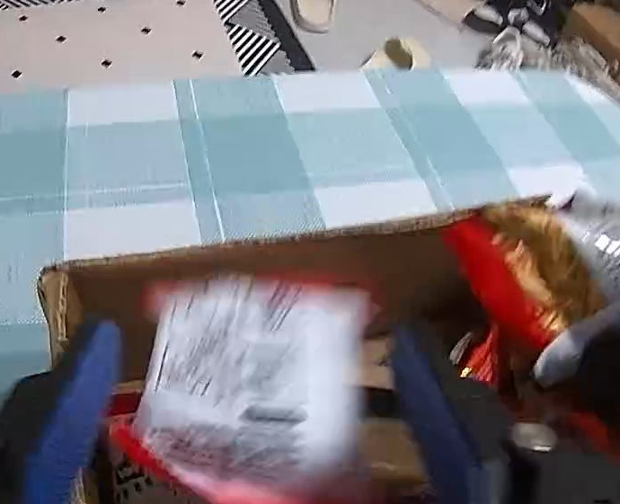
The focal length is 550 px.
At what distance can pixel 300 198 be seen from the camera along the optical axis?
0.417m

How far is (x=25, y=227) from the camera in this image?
34.6 centimetres

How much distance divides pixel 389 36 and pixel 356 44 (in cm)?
12.9

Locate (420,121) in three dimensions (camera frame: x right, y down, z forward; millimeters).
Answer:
(104, -118, 495)

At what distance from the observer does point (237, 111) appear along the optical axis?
0.456 m

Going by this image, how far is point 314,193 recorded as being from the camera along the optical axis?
422 millimetres

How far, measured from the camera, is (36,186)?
1.204ft

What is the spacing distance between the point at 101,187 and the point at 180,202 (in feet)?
0.195

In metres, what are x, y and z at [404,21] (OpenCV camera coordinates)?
(0.317, -0.732, 1.654)

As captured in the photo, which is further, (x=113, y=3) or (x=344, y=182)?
(x=113, y=3)

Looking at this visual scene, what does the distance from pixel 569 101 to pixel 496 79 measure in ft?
0.313

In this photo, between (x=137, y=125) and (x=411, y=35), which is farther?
(x=411, y=35)

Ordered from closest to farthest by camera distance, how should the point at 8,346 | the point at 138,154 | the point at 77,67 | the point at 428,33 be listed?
the point at 8,346, the point at 138,154, the point at 77,67, the point at 428,33

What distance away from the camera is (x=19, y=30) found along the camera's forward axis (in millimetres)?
1258

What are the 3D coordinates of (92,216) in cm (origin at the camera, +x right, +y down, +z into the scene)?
(-15.2, -2.3, 36.7)

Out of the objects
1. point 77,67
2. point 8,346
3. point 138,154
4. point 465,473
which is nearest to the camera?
point 465,473

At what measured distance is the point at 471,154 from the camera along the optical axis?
1.590 feet

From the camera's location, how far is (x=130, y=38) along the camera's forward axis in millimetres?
1308

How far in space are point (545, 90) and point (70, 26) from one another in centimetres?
124.1

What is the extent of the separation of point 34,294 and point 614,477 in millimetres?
333

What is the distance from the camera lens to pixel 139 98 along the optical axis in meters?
0.443

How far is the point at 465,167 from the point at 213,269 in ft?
1.054

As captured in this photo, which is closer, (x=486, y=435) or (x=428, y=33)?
(x=486, y=435)
